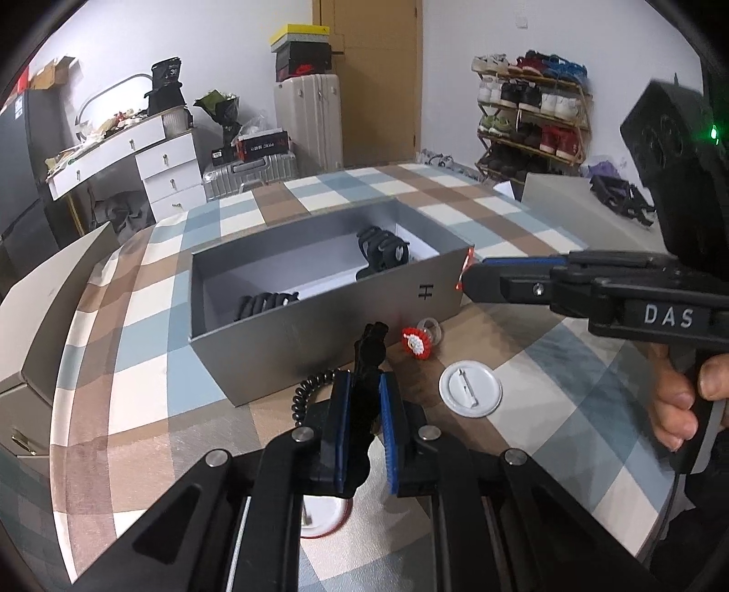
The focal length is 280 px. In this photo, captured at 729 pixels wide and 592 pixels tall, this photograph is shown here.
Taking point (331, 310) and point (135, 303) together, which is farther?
point (135, 303)

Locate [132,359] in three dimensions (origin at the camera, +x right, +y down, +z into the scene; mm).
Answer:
(-204, 43, 181)

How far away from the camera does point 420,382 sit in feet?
0.57

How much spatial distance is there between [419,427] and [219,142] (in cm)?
202.0

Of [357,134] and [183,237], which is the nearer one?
[183,237]

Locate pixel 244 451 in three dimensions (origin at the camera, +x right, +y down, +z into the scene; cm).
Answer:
(-7.0, 8.2, 13.8)

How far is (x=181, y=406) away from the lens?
0.511ft

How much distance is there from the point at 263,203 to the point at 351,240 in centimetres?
25.4

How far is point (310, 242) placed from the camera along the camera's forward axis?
0.23m

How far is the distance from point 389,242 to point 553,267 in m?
0.14

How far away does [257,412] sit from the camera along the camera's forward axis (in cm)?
15.9

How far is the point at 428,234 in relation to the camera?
0.22m

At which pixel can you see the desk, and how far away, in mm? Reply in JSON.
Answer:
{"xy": [569, 364], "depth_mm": 177}

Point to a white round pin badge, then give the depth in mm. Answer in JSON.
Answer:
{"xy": [469, 389], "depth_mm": 164}

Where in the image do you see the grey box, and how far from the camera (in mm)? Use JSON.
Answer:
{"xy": [319, 337], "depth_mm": 160}

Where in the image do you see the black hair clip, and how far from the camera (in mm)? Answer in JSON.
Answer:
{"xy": [371, 359], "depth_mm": 145}

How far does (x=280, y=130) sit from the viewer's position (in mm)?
1101

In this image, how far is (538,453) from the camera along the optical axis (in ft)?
0.43

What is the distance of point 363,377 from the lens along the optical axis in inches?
5.06

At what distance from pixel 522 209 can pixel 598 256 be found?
0.35m

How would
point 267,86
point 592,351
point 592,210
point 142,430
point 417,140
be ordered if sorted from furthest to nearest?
point 417,140
point 267,86
point 592,210
point 592,351
point 142,430

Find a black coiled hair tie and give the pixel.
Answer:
[305,391]
